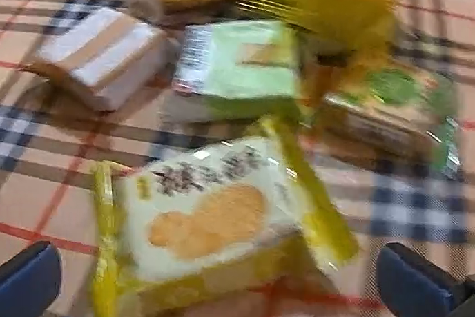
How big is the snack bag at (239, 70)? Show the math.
Real size: about 5.4 cm
Endpoints: (175, 72), (298, 69)
Apparent size = sqrt((298 - 175)^2 + (72 - 69)^2) = 123 px
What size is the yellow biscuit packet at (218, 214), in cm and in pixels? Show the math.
Real size: about 8.0 cm
Endpoints: (97, 247), (324, 187)
Apparent size = sqrt((324 - 97)^2 + (247 - 187)^2) = 235 px
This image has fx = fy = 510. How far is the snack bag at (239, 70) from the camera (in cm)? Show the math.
Distance = focal length * real size / apparent size = 510 * 5.4 / 123 = 22.4 cm
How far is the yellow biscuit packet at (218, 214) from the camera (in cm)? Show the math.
Distance = focal length * real size / apparent size = 510 * 8.0 / 235 = 17.4 cm
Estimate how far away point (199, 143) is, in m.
0.222
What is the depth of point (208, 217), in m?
0.170
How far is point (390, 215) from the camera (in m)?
0.185
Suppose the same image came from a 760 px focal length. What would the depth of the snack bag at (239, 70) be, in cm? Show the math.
Distance = focal length * real size / apparent size = 760 * 5.4 / 123 = 33.4 cm
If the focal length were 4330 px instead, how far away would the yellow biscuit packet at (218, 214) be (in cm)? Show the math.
Distance = focal length * real size / apparent size = 4330 * 8.0 / 235 = 147.4 cm
